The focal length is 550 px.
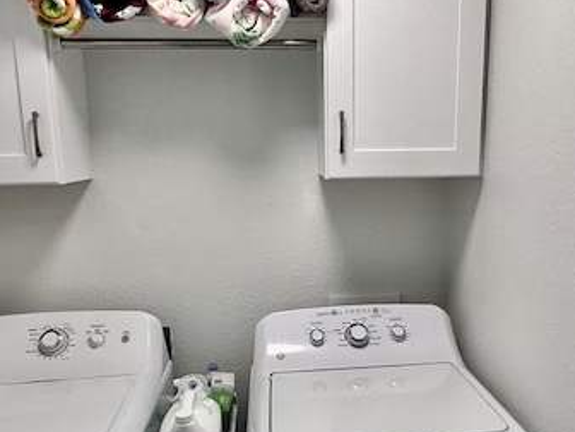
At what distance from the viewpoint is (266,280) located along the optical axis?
1.99 metres

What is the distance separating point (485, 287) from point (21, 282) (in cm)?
153

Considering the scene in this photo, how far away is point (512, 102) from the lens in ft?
4.79

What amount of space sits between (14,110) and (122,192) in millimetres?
447

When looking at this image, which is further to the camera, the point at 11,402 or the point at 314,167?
the point at 314,167

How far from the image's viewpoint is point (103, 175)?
1.91 metres

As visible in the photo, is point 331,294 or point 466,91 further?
point 331,294

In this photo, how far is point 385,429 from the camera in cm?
126

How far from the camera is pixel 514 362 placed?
144cm

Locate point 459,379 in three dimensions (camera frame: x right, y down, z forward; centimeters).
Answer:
(50, 48, 156)

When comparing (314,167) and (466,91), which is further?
(314,167)

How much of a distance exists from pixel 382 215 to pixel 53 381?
3.90 ft

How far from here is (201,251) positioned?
1.96 meters

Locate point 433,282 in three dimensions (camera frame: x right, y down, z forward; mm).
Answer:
(552, 250, 2031)

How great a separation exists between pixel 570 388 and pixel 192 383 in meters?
1.09

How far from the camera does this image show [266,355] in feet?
5.57

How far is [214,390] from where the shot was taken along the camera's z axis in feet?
5.62

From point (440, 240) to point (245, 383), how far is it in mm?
891

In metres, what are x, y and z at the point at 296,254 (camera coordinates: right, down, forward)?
(0.04, 0.14, 1.98)

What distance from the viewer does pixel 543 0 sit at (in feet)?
4.22

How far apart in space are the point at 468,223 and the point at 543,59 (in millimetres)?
634
